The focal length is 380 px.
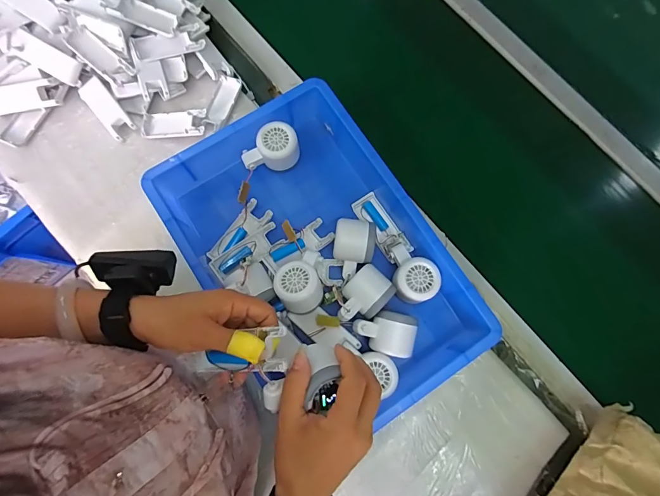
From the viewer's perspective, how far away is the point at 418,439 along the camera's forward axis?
0.505 meters

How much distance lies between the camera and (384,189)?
55.8cm

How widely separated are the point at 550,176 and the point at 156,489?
627mm

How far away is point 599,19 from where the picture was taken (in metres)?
0.677

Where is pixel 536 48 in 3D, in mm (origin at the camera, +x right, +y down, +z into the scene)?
(367, -355, 669)

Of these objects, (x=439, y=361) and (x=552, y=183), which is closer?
(x=439, y=361)

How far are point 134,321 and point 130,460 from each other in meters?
0.112

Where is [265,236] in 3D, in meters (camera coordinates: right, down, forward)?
(-0.092, -0.017, 0.534)

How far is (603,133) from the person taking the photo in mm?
628

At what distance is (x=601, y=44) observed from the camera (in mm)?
672

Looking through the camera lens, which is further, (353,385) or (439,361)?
(439,361)

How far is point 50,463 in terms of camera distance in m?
0.201

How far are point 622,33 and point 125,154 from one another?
879 mm

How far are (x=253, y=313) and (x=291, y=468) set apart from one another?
13.3cm

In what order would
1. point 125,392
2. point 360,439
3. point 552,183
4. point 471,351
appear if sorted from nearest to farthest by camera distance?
point 125,392
point 360,439
point 471,351
point 552,183

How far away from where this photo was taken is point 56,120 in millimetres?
584

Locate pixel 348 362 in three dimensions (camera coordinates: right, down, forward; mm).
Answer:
(16, 102, 335)

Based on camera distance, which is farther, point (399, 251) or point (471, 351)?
point (399, 251)

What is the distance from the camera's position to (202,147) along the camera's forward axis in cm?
50.5

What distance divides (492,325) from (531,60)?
0.491m

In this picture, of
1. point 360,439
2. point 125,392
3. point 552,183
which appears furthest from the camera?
point 552,183

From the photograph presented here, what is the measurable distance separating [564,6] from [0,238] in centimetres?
103.3

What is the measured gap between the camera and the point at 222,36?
2.007 ft
